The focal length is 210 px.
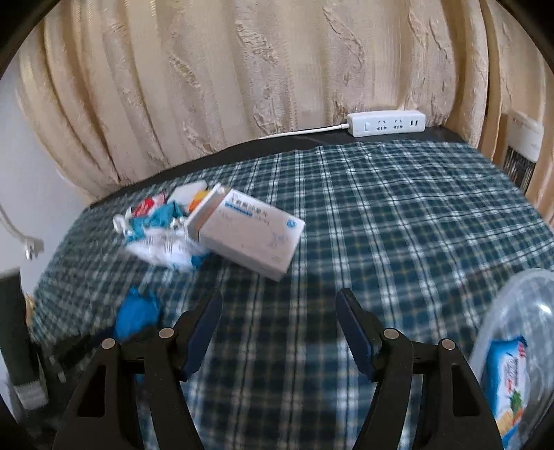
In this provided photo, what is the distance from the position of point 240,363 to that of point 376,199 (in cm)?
22.4

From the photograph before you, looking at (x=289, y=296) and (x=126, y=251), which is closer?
(x=289, y=296)

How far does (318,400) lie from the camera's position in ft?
0.365

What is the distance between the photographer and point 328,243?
20.7cm

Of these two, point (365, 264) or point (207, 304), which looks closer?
point (207, 304)

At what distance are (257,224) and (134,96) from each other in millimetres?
410

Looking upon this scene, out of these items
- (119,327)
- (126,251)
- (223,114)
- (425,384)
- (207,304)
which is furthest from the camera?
(223,114)

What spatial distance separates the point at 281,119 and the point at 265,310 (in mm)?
376

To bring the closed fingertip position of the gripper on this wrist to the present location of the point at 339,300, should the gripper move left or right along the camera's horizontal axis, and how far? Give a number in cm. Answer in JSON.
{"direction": "right", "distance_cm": 3.1}

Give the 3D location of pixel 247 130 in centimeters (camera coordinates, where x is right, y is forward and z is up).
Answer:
(-6.3, 41.7, 22.3)

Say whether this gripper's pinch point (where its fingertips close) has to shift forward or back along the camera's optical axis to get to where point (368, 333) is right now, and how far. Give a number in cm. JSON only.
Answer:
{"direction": "back", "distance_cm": 5.7}

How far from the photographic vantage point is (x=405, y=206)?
0.706 feet

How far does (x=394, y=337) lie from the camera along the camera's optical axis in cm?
6.8

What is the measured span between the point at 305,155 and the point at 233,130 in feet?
0.585

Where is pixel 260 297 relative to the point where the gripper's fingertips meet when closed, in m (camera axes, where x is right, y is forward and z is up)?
(-0.016, 0.053, -0.019)

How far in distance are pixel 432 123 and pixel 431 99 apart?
2.63 inches

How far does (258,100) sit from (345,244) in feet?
1.092

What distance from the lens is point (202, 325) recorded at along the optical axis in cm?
8.2

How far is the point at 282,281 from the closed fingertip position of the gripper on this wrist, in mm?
60

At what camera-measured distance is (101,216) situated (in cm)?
43.0

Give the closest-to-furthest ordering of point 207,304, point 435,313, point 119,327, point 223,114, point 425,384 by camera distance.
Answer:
point 425,384, point 207,304, point 435,313, point 119,327, point 223,114

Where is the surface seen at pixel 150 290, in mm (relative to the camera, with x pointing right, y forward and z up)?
(-150, 214, -67)

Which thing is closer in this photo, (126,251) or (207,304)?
(207,304)

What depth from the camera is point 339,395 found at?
0.110 m

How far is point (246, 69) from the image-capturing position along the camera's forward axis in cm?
30.6

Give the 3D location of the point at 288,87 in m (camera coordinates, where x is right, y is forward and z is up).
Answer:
(0.022, 0.340, 0.284)

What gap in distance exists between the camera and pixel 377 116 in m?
0.342
